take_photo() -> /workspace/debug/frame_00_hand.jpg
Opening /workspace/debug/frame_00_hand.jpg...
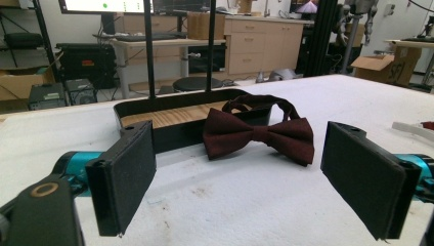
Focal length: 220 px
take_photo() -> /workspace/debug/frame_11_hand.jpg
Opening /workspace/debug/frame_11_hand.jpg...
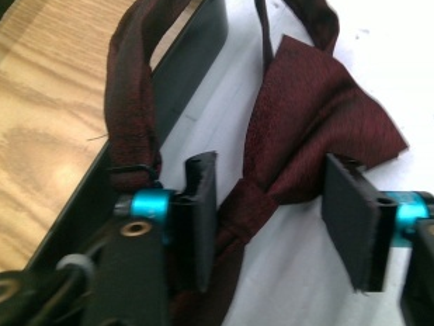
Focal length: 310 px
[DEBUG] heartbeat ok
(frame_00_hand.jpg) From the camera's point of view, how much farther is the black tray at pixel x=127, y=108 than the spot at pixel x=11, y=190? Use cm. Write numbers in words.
Twelve centimetres.
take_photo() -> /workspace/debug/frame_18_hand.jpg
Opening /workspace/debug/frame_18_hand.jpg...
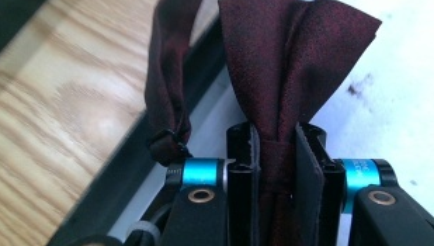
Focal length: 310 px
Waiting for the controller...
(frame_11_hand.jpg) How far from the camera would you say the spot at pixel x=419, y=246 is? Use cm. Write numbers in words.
Six centimetres.
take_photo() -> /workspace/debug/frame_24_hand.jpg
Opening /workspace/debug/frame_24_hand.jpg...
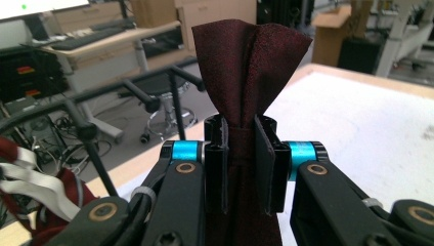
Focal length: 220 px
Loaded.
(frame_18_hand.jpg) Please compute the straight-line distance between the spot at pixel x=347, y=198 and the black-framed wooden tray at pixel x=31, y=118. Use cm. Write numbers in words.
Fourteen centimetres.
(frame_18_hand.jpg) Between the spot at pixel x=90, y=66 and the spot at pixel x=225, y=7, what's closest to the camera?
The spot at pixel x=225, y=7.
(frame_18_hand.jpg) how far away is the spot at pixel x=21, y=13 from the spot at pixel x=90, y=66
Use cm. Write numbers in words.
Five centimetres.
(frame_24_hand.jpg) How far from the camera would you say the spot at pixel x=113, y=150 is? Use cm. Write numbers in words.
One hundred forty-five centimetres.
